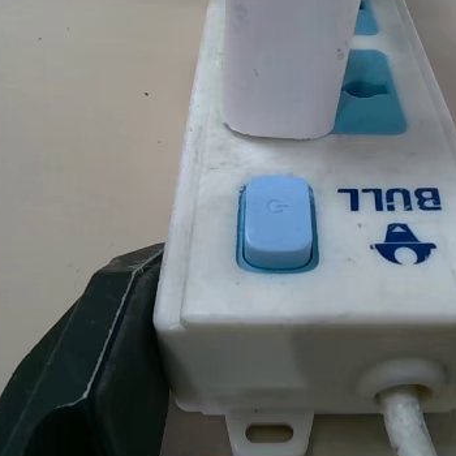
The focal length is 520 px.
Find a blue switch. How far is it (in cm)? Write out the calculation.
Position in the image: (276, 211)
Opposite edges: (240, 223), (313, 223)
Span in pixels = 313 − 240 = 73 px
Real span ≈ 1.1 cm
Depth = focal length × real span ÷ span in pixels = 520 × 1.1 ÷ 73 = 7.8 cm
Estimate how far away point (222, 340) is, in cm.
7.2
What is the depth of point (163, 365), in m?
0.08
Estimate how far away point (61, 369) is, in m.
0.06
